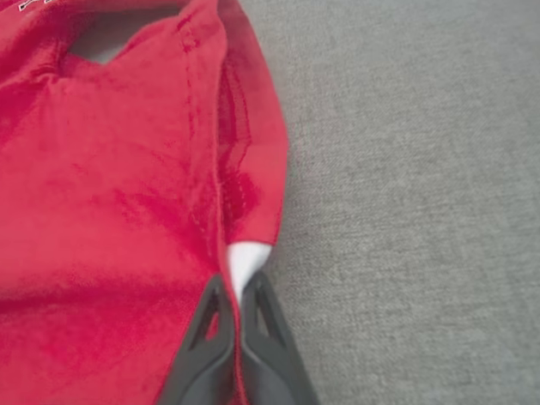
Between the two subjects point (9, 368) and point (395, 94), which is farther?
point (395, 94)

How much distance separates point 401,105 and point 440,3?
0.209 ft

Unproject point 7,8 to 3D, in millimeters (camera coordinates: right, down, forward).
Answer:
(-147, -109, 236)

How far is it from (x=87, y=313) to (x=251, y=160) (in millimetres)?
66

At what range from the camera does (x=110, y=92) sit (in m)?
0.161

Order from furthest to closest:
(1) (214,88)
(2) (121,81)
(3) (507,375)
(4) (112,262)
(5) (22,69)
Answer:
1. (5) (22,69)
2. (2) (121,81)
3. (1) (214,88)
4. (4) (112,262)
5. (3) (507,375)

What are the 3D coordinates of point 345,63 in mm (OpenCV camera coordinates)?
(28, -52, 168)

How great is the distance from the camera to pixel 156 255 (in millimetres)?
119

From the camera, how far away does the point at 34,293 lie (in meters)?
0.117

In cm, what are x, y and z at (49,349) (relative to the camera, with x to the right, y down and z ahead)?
(-6.3, 4.2, 11.3)

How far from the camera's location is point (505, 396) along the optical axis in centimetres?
9.1

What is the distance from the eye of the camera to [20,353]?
114mm

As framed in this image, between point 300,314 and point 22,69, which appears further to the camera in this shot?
point 22,69

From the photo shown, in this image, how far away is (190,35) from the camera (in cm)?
15.3

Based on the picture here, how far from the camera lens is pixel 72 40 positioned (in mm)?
204

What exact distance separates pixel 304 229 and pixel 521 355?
60mm

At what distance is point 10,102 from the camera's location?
6.79 inches

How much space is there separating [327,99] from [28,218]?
11.0cm

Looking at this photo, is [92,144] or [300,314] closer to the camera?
[300,314]

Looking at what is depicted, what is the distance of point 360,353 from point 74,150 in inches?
4.67

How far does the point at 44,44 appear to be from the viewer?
196mm

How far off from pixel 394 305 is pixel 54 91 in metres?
0.156

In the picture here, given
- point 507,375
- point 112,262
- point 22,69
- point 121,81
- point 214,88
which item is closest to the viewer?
point 507,375
